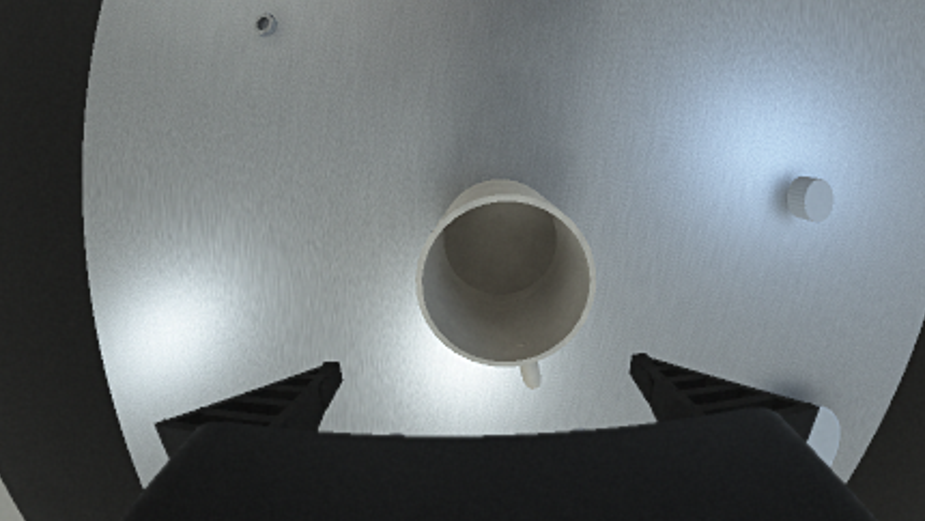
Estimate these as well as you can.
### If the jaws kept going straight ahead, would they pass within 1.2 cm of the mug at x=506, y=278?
nope

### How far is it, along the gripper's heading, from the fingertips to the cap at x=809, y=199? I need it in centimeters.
Around 14.1 cm forward.

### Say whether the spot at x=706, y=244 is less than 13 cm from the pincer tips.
nope

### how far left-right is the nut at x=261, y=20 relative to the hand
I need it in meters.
0.163 m left to line up with the nut at x=261, y=20.

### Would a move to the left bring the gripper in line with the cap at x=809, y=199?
nope

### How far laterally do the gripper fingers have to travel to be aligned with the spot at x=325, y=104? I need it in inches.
4.3 in left to line up with the spot at x=325, y=104.

